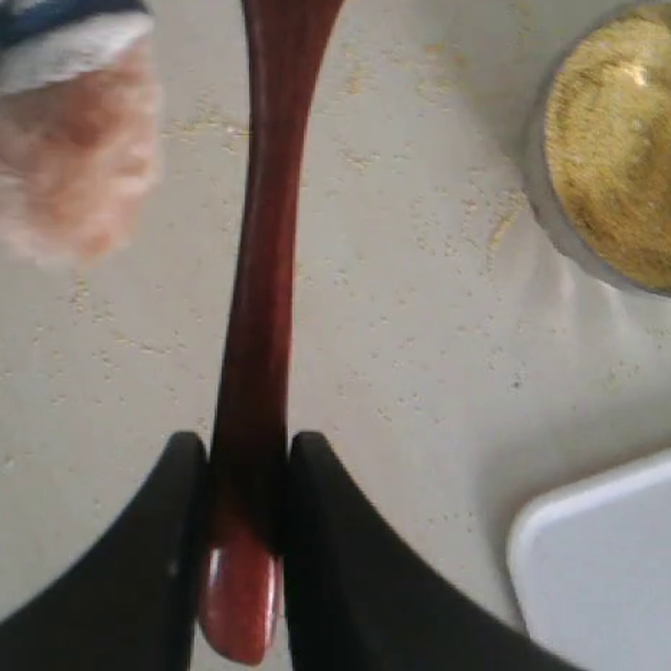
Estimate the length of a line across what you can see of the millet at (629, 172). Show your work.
Actual size ≈ 12.0 cm
Opposite edges: (629, 17), (629, 277)
Size in the image = 277 - 17 = 260 px
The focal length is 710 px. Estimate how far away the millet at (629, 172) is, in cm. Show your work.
Depth = focal length × actual size / size in the image = 710 × 12.0 / 260 = 32.8 cm
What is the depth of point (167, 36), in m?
0.382
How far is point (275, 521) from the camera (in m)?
0.109
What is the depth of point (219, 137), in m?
0.381
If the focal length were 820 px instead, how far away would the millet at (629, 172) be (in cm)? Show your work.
Depth = focal length × actual size / size in the image = 820 × 12.0 / 260 = 37.8 cm
